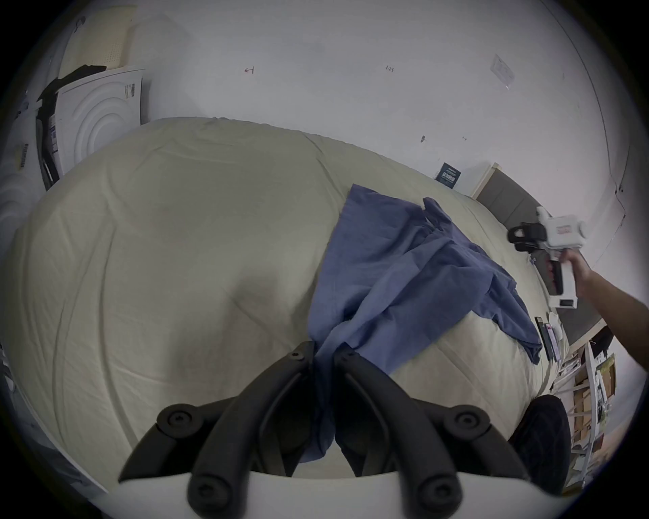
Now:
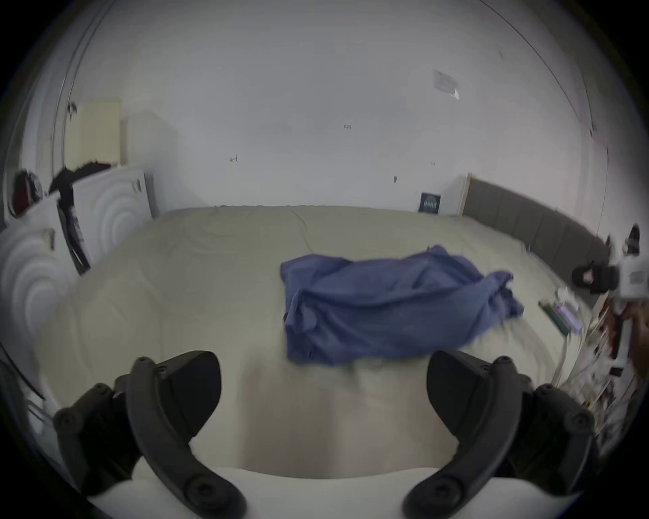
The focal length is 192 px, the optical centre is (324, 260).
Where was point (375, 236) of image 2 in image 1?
[398, 187]
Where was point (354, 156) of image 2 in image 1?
[388, 100]
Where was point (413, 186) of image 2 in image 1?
[437, 153]
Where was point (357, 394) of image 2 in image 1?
hidden
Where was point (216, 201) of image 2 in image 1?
[217, 112]
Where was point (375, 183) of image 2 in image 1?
[401, 136]
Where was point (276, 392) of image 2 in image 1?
hidden
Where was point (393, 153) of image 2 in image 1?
[429, 112]
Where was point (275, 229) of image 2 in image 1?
[284, 148]
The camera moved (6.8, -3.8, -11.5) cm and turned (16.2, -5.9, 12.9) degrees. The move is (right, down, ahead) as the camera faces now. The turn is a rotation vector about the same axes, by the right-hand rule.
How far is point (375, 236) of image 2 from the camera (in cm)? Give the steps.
In image 1: (398, 187)
Lens distortion: too large to triangulate
Depth by eye ≈ 72.0 cm
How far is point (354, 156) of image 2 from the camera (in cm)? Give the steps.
In image 1: (388, 100)
Lens distortion: too large to triangulate
Depth by eye ≈ 101.8 cm
